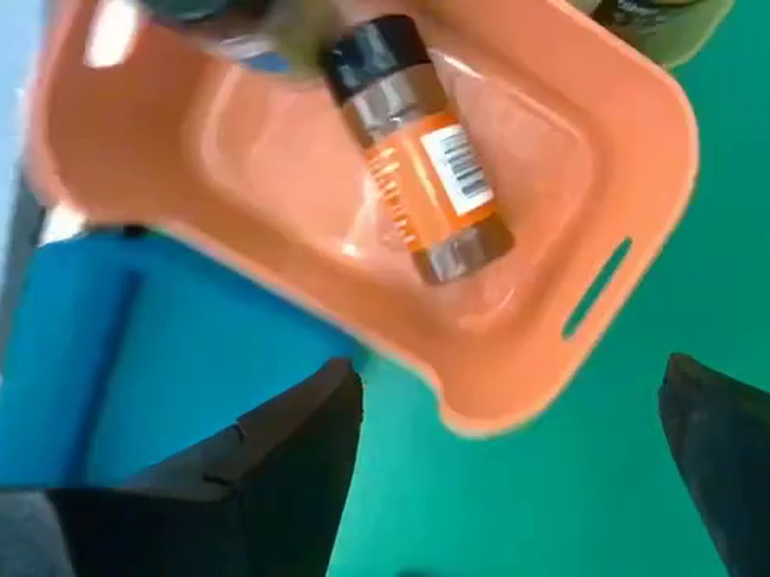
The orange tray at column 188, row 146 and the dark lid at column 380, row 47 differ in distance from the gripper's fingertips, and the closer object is the dark lid.
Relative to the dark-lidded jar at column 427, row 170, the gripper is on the right.
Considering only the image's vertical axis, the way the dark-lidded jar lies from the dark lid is down.
